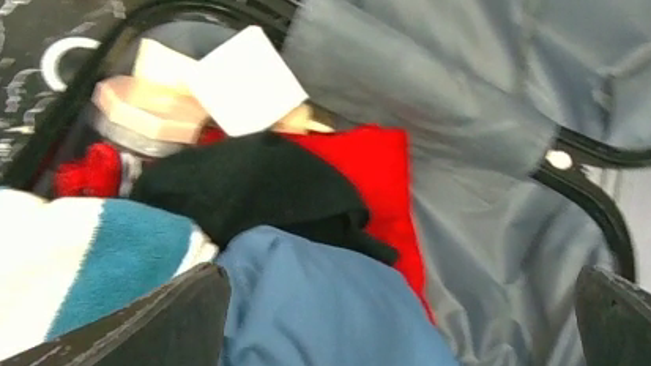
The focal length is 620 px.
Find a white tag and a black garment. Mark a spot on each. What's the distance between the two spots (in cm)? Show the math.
White tag: pixel (245, 84), depth ≈ 39.4 cm
Black garment: pixel (234, 186), depth ≈ 35.3 cm
Gap in the image plane ≈ 6.7 cm
Depth gap = 39.4 - 35.3 = 4.1 cm
Straight-line distance = sqrt(gap in the image plane^2 + depth gap^2) = sqrt(6.7^2 + 4.1^2) = 7.9 cm
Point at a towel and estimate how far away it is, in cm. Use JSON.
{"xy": [30, 267], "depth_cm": 27.0}
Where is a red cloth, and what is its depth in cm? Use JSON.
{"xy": [366, 155], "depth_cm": 46.1}
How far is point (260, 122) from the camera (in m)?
0.399
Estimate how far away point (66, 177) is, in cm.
36.7
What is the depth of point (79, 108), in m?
0.373
